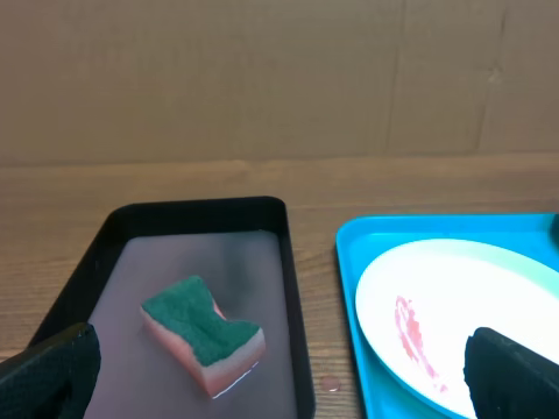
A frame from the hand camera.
Q1. Please estimate how far the point at (480, 65) lies from the point at (351, 25). I need it in cm.
A1. 20 cm

Q2. Is the point at (351, 25) more distant from the camera than 100 cm? Answer yes or no.
A2. no

Q3. What distance is the point at (538, 318) from the camera at? I need it in cm.
A3. 30 cm

Q4. I'd like to know which is nearer the camera: the point at (242, 385) or the point at (18, 214).
A4. the point at (242, 385)

Q5. Checking: how far is the point at (538, 318) from the point at (503, 403)? I need it in cm.
A5. 28 cm

Q6. How far does the point at (365, 172) lie from the point of view of this shot? I need it in cm.
A6. 56 cm

